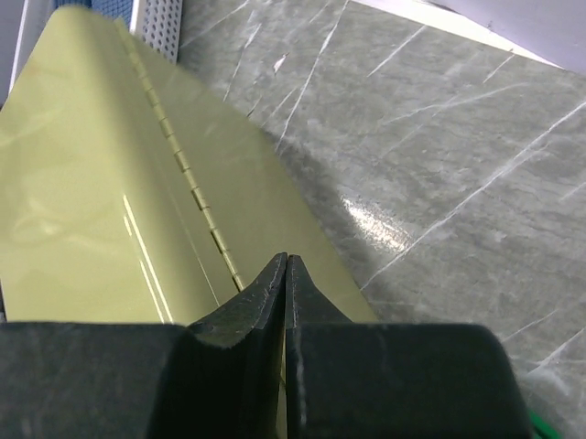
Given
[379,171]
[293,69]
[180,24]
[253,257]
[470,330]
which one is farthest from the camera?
[180,24]

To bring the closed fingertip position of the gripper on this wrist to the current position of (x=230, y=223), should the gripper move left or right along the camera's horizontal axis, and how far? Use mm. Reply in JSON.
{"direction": "left", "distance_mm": 33}

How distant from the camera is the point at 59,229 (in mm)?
191

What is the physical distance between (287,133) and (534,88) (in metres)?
0.22

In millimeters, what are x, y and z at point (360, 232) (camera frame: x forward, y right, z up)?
(316, 53, -13)

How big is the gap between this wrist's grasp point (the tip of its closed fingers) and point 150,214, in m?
0.07

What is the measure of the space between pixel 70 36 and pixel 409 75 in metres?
0.26

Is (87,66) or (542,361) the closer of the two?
(87,66)

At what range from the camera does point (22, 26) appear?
0.49 m

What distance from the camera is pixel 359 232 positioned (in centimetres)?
31.6

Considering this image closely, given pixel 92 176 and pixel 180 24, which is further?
pixel 180 24

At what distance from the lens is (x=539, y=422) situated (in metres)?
0.23

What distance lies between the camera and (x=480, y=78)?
0.29 meters

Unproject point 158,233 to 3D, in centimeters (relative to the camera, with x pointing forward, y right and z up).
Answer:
(15.8, -6.2, -0.7)

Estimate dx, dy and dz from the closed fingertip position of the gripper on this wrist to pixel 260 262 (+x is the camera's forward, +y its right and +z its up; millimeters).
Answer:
(53, -17, -6)

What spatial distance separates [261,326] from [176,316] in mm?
83

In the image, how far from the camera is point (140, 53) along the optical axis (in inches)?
8.77

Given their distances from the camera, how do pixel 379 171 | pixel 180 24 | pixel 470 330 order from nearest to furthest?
pixel 470 330 → pixel 379 171 → pixel 180 24

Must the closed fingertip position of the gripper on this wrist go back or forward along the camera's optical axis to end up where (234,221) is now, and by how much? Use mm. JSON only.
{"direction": "forward", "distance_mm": 56}

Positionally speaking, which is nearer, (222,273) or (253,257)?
(222,273)

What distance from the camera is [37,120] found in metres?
0.20

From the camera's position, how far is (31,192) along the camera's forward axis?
0.678 ft

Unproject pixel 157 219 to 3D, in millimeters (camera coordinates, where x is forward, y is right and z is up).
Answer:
(160, -64, -1)

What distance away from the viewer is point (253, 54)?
1.345 feet

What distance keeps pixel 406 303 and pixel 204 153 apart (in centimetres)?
19.2

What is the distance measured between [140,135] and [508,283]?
260 millimetres

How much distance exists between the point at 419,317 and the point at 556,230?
0.12 meters
